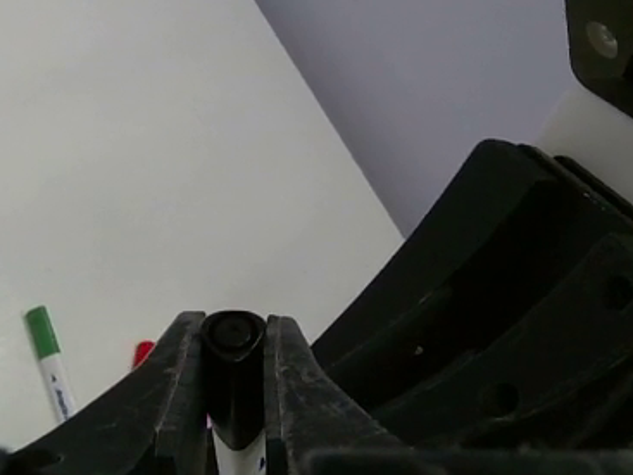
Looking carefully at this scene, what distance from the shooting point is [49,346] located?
38.2 cm

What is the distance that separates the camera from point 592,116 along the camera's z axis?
170 millimetres

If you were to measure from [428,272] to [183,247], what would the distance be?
36.1cm

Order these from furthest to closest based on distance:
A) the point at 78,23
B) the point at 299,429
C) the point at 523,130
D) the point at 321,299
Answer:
the point at 523,130 → the point at 321,299 → the point at 78,23 → the point at 299,429

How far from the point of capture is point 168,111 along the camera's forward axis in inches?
21.90

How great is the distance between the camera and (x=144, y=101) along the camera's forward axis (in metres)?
0.539

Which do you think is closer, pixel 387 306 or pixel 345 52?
pixel 387 306

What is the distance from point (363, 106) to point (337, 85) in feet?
0.128

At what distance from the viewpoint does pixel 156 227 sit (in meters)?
0.491

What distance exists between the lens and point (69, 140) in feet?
1.525

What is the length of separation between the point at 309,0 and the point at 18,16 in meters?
0.374

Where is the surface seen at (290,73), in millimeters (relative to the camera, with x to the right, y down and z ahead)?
(-29, -177, 733)

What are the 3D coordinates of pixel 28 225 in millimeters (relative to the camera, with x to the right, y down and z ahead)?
(-181, -8, 410)

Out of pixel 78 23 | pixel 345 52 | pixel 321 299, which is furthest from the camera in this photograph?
pixel 345 52

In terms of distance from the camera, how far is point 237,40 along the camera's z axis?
679 mm

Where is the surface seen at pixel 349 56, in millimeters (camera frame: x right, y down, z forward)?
(36, -204, 772)

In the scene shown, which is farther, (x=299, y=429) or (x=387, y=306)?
(x=387, y=306)

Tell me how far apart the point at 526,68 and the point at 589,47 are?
579mm

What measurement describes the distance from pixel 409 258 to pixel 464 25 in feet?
1.967

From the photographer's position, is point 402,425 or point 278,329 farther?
point 402,425

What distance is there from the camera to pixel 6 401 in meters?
0.354

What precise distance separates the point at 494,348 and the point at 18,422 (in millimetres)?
296

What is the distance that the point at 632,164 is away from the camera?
16.3 centimetres
